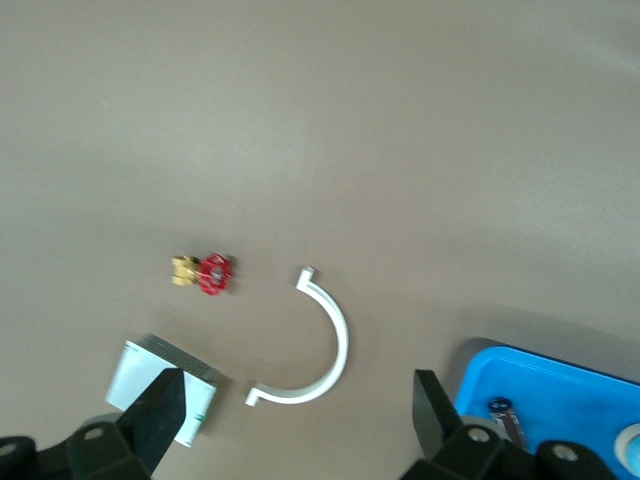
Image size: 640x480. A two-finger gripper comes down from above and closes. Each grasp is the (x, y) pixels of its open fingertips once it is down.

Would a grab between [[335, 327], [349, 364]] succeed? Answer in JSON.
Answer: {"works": false, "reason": "finger_hits_object"}

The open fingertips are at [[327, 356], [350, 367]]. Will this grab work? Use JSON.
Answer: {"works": true}

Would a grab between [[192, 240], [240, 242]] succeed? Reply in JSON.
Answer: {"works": false, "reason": "misses"}

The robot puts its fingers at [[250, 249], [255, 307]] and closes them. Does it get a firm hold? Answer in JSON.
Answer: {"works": false, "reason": "misses"}

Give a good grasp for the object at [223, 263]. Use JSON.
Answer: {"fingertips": [[210, 249], [224, 295]]}

